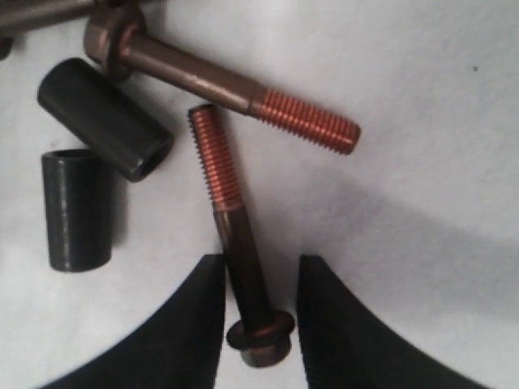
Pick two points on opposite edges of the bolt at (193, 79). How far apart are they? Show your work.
Actual size ≈ 5.9 cm
Edges: (89, 24), (298, 136)
Size in pixels = √((298 − 89)² + (136 − 24)²) = 237 px
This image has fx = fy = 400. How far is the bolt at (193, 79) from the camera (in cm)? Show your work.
Distance = focal length × actual size / size in pixels = 400 × 5.9 / 237 = 10.0 cm
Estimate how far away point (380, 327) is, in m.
0.079
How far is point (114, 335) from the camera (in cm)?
13.9
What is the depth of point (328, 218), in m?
0.116
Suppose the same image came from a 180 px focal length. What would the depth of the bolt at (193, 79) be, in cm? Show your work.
Distance = focal length × actual size / size in pixels = 180 × 5.9 / 237 = 4.5 cm
